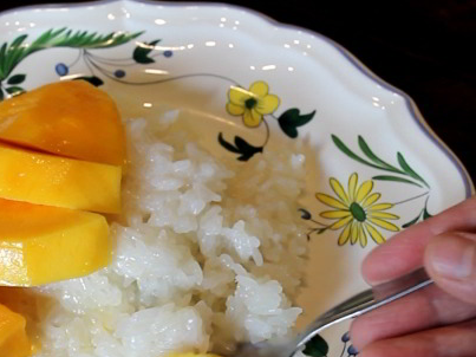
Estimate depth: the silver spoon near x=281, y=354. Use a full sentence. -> Relative to the camera, the silver spoon near x=281, y=354 sits at a depth of 37.9 centimeters.
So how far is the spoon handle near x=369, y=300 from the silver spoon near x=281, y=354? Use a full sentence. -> The vector from the spoon handle near x=369, y=300 to the silver spoon near x=281, y=354 has a length of 4.2 centimeters.
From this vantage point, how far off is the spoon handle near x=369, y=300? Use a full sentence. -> From where the picture was taken, the spoon handle near x=369, y=300 is about 35.6 centimeters away.
